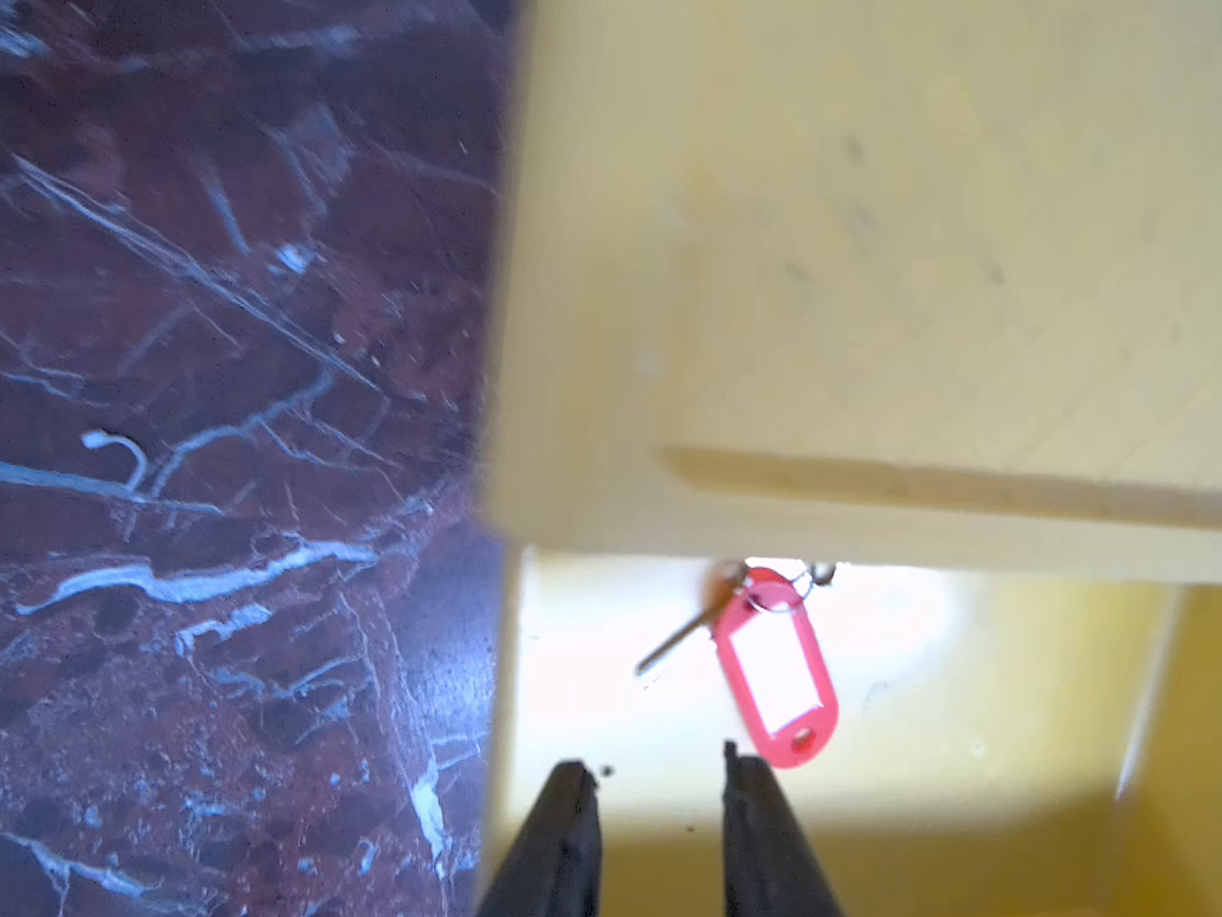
The real width of the red tag is roughly 22 millimeters.
In camera coordinates, the red tag has a depth of 144 millimeters.
